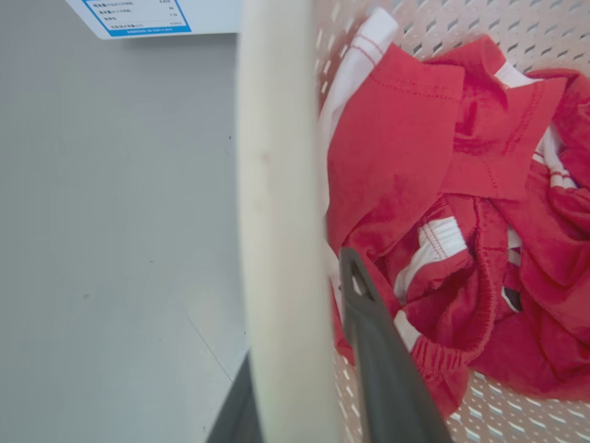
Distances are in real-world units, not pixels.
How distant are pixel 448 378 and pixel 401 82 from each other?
0.147m

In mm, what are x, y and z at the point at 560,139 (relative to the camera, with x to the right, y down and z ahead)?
(170, -53, 172)

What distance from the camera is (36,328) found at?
170mm

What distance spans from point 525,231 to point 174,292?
203 mm

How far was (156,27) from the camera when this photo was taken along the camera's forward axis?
186mm

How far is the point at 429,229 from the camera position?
149 mm

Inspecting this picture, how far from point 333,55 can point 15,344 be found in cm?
21.9

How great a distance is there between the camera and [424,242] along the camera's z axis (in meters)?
0.148

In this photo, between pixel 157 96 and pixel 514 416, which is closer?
pixel 514 416

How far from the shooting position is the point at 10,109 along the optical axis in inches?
6.93

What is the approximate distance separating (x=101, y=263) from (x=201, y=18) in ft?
0.495

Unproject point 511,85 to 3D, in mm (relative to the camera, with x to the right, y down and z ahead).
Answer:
(124, -79, 160)

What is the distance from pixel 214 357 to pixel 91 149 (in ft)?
0.448

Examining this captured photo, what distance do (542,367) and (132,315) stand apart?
23.4 centimetres

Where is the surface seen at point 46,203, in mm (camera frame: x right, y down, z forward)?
(-135, -10, 176)

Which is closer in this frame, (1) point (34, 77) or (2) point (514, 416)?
(2) point (514, 416)

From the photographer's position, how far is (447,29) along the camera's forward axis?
0.141m

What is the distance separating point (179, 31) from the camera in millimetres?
190

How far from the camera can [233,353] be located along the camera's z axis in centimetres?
17.9

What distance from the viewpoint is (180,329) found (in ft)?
0.581
